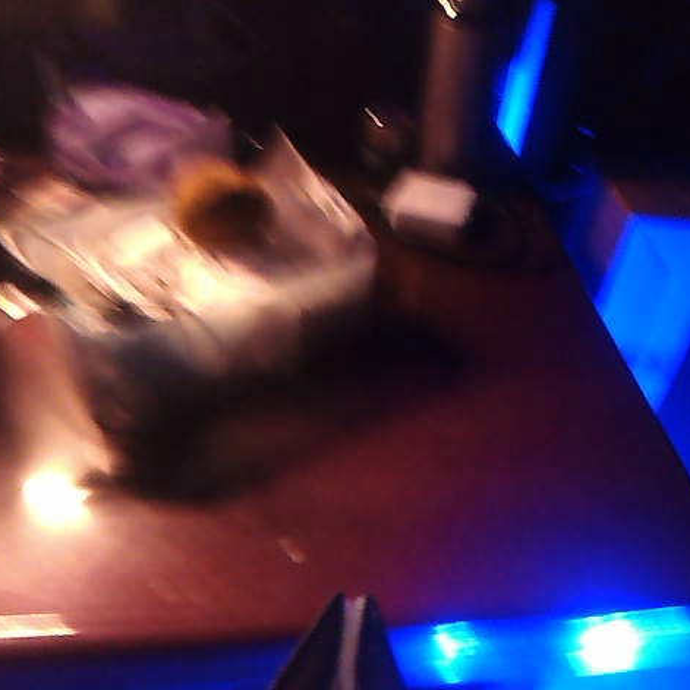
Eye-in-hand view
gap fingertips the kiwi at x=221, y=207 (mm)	421
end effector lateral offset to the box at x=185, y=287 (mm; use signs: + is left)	158
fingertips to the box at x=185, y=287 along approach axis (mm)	363
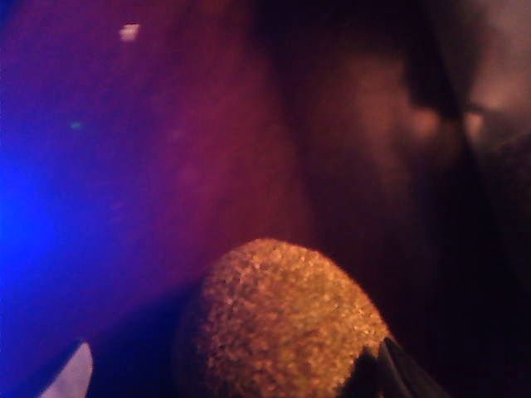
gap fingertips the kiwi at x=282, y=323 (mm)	14
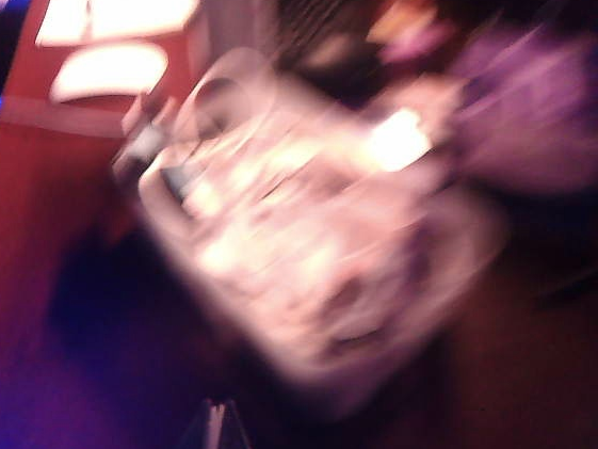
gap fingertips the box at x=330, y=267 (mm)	165
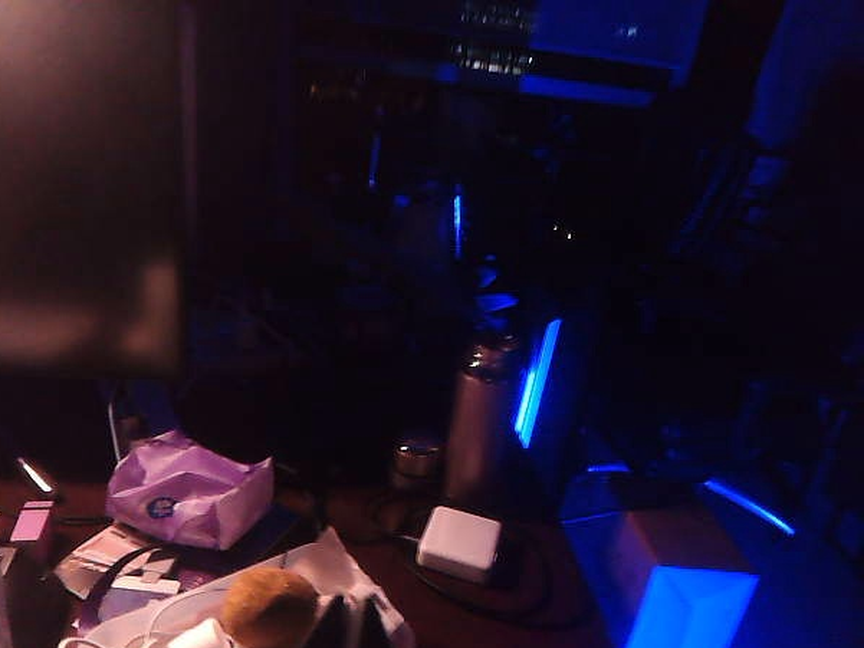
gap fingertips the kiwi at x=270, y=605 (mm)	430
